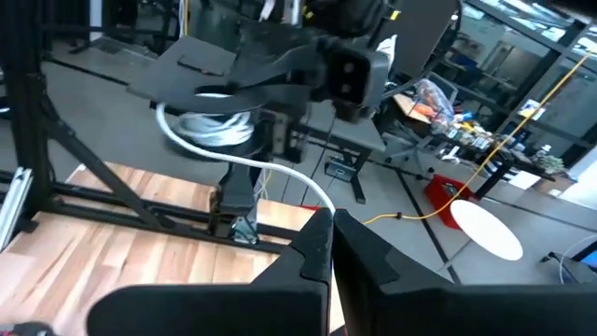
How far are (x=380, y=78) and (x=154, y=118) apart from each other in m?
2.397

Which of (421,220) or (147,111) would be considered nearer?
(147,111)

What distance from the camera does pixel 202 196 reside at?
80.3 cm

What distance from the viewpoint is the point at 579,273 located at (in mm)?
2808

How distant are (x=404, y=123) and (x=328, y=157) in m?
0.929

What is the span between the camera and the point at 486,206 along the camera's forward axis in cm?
343.9

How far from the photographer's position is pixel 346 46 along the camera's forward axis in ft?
0.852

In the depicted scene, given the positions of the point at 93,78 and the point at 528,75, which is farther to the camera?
the point at 528,75

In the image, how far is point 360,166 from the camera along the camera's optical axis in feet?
8.956

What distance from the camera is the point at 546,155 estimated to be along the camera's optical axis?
2618 mm

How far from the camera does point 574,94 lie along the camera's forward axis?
3.832 meters

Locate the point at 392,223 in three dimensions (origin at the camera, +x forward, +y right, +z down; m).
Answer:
(2.482, 0.727, 0.452)

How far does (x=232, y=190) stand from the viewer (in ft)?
2.103

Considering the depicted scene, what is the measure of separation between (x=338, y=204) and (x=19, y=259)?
203.7 cm

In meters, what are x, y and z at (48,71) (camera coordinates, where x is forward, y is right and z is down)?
(2.242, -1.935, -0.735)

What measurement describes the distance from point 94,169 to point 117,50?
9.876 ft
